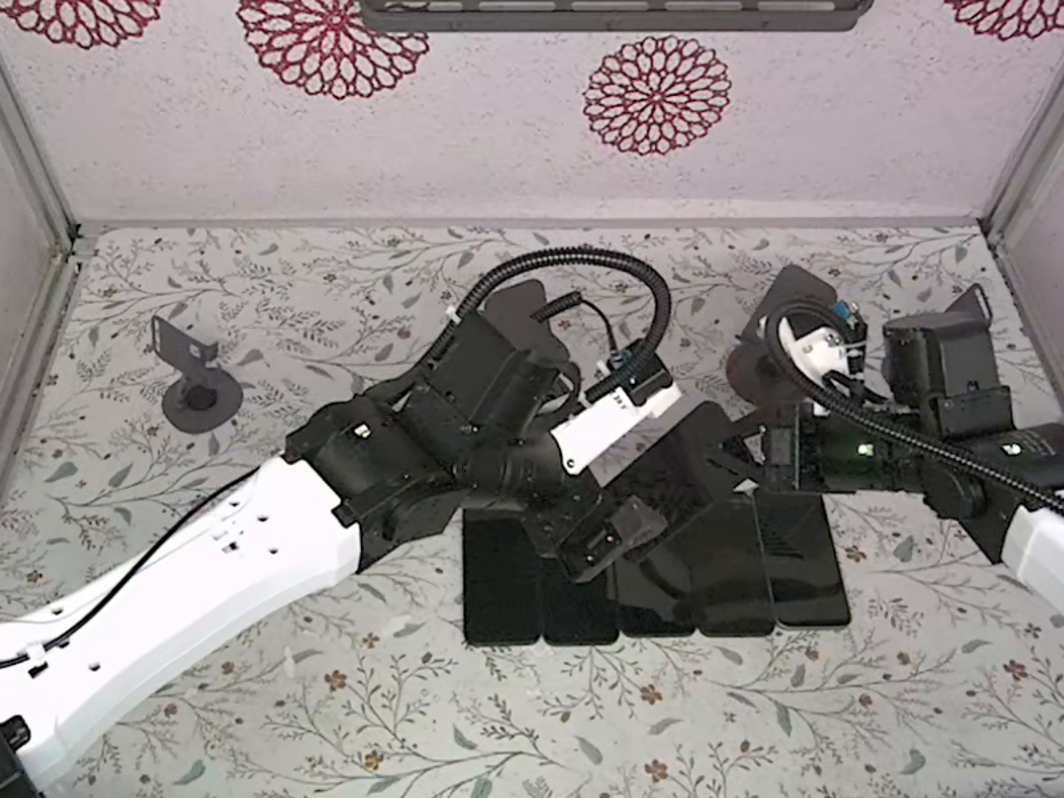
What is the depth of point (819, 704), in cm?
86.9
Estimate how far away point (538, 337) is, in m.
0.588
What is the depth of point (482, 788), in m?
0.825
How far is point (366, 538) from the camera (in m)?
0.518
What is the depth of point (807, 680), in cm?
88.5
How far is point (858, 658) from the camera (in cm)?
89.5
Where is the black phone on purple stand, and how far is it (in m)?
(506, 594), 0.926 m
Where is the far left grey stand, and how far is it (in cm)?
(205, 397), 106.4 cm
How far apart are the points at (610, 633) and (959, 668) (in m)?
0.313
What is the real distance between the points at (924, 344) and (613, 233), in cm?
62.8
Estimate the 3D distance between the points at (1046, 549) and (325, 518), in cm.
39.0
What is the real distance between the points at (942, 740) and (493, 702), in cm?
38.5
